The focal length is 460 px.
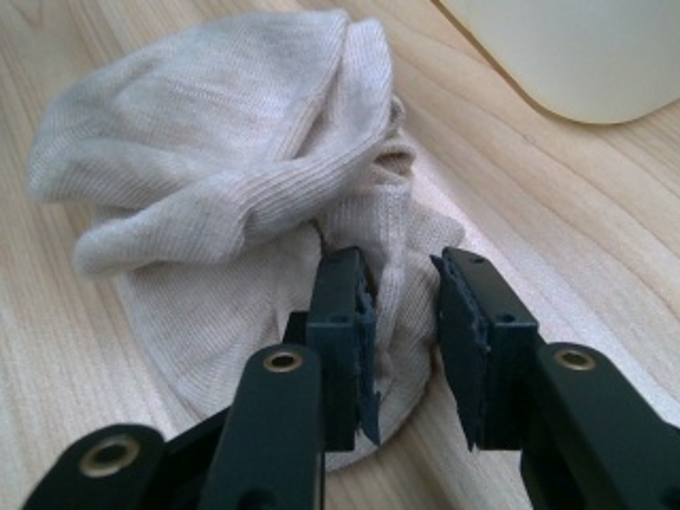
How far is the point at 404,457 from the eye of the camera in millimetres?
100

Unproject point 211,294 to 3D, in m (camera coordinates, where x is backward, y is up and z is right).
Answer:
(-0.099, -0.008, -0.027)

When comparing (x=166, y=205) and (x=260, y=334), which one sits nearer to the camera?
(x=166, y=205)

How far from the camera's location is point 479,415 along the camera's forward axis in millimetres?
71

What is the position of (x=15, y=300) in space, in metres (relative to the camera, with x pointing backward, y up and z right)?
(-0.121, -0.012, -0.083)

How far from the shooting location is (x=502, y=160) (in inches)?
5.23

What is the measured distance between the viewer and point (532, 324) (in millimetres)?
66

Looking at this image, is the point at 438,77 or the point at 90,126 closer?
the point at 90,126

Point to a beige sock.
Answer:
(219, 160)

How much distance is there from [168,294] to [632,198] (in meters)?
0.12

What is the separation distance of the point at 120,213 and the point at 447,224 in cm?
6.9

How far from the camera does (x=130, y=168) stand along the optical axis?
8.5cm

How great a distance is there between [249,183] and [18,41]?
0.483ft

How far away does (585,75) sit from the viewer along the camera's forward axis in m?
0.12

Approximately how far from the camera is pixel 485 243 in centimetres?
12.2

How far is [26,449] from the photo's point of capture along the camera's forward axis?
10.5 cm

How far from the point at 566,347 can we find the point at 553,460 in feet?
0.05

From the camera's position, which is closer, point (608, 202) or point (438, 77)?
point (608, 202)
